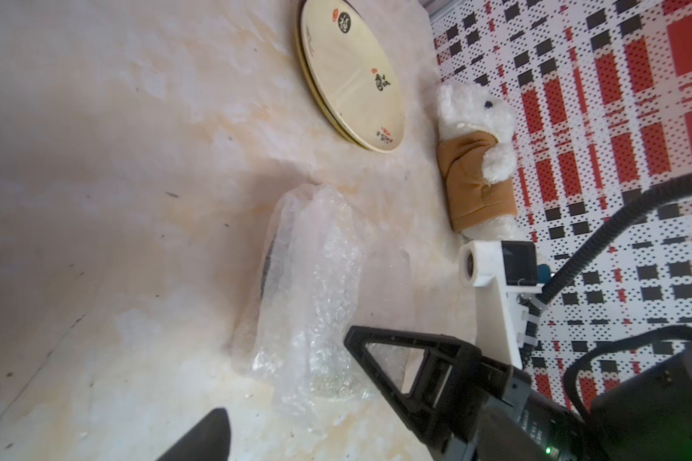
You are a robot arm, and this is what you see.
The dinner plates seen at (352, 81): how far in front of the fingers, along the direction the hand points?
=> 297 millimeters.
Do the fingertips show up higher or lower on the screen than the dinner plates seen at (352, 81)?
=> Lower.
